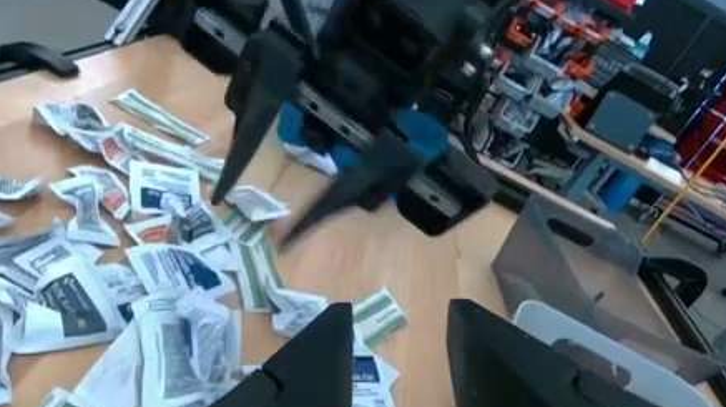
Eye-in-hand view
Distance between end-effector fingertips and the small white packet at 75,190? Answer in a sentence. Distance from the claw tips to the small white packet at 75,190 is estimated at 30.6 cm.
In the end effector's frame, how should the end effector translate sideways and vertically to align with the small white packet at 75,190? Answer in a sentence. Aligning the claw with the small white packet at 75,190 in the gripper frame takes 18.7 cm left and 4.2 cm down.
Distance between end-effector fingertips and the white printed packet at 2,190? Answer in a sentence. Distance from the claw tips to the white printed packet at 2,190 is estimated at 30.6 cm.
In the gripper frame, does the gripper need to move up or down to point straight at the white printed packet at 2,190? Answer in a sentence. For pointing at the white printed packet at 2,190, the required vertical shift in gripper coordinates is down.
